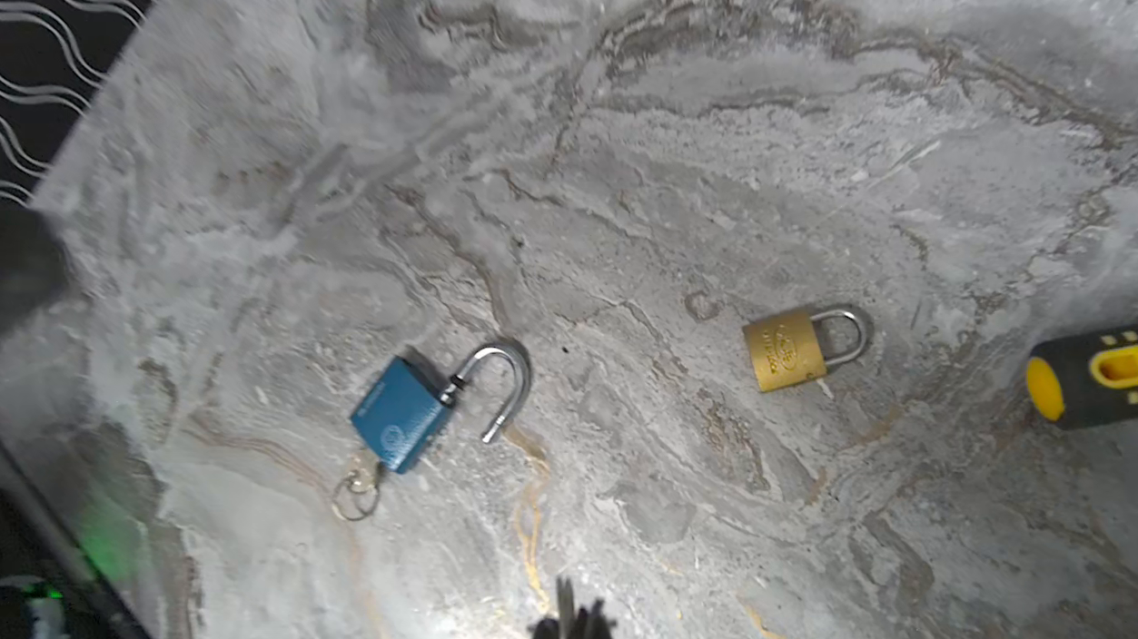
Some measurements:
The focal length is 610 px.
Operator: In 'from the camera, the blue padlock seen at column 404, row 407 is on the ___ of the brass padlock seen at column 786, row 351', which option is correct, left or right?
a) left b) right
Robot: a
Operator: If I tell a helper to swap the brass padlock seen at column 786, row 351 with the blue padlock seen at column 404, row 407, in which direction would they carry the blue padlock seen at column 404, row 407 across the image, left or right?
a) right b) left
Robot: a
